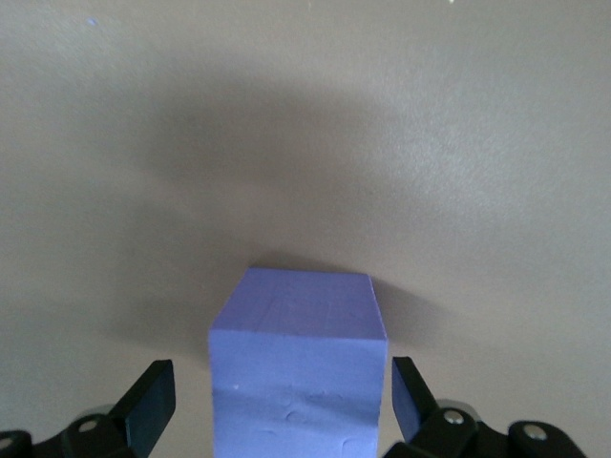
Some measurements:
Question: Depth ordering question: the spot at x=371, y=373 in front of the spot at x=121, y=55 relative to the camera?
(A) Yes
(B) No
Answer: (A) Yes

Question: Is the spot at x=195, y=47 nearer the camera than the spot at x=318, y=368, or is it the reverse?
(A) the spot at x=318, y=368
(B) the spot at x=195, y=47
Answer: (A) the spot at x=318, y=368

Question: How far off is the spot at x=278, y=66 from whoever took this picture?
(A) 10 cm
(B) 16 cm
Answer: (B) 16 cm

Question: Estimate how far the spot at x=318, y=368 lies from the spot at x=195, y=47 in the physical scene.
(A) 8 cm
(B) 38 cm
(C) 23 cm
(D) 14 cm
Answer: (D) 14 cm

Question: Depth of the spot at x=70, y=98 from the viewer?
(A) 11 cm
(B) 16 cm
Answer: (B) 16 cm

